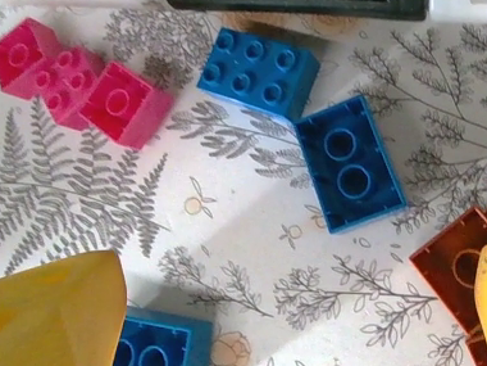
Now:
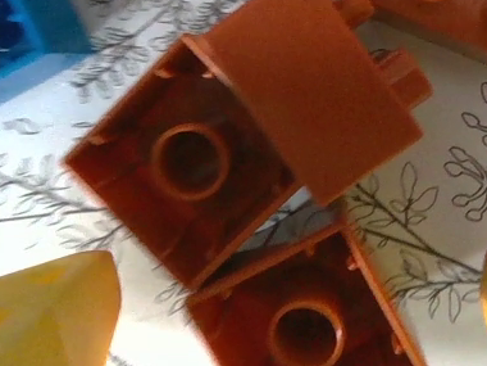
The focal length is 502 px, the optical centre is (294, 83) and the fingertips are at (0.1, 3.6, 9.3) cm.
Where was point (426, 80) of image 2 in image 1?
out of view
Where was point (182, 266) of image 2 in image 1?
[464, 323]
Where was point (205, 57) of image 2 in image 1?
[485, 218]
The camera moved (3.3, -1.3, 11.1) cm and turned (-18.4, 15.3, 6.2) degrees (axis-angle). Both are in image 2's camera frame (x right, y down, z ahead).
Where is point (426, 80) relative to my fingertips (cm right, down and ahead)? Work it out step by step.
Match in image 1: out of view, so can't triangulate
Estimated depth: about 7.6 cm
Right of the camera = (x - centre x) * depth / focal length = (426 - 294) * 7.6 / 502 = 2.0 cm
Down from the camera = (y - centre y) * depth / focal length = (80 - 83) * 7.6 / 502 = 0.0 cm
From the fingertips = (right, down, depth) - fingertips = (2.0, 0.0, 7.6) - (0.1, 3.6, 9.3) = (1.9, -3.6, -1.7) cm
Is that point where the fingertips would close? no
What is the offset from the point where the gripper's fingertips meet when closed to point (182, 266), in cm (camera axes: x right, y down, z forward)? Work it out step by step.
Match in image 1: (464, 323)
Lens distortion: small
Without the rotation = (464, 323) rotated by (18.4, -15.3, -6.2) degrees = (328, 128)
Shift in x = 328 - 182 = 146 px
Pixels from centre = 328 - 294 = 34 px
Depth = (focal length * move right - pixels from centre * move ahead) / shift = (502 * 3.3 - 34 * 11.1) / 146 = (1656.6 - 377.4) / 146 = 1279.2 / 146 = 8.8 cm
Right of the camera = (x - centre x) * depth / focal length = (182 - 294) * 8.8 / 502 = -2.0 cm
Down from the camera = (y - centre y) * depth / focal length = (266 - 83) * 8.8 / 502 = 3.2 cm
From the fingertips = (right, down, depth) - fingertips = (-2.0, 3.2, 8.8) - (0.1, 3.6, 9.3) = (-2.1, -0.4, -0.5) cm
Is that point where the fingertips would close? maybe
